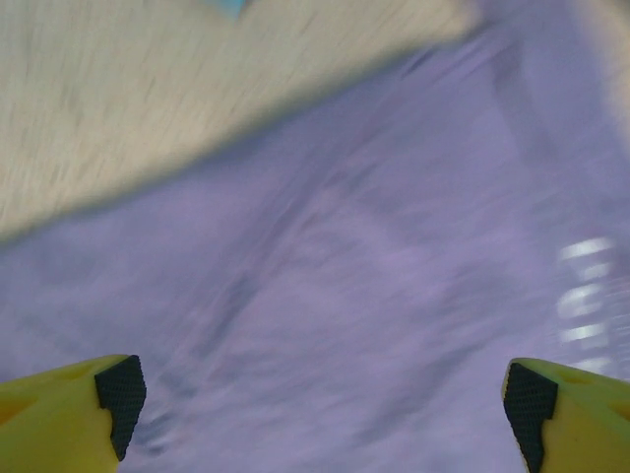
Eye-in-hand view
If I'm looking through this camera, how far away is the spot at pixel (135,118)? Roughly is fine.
Approximately 21 centimetres.
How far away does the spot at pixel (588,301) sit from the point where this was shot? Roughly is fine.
Looks like 32 centimetres.
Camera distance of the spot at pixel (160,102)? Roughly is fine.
Somewhere near 22 centimetres.
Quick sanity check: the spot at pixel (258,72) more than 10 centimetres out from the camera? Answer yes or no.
Yes.
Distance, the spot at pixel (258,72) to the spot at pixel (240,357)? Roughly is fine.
I get 17 centimetres.
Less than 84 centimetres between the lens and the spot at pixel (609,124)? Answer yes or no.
Yes.
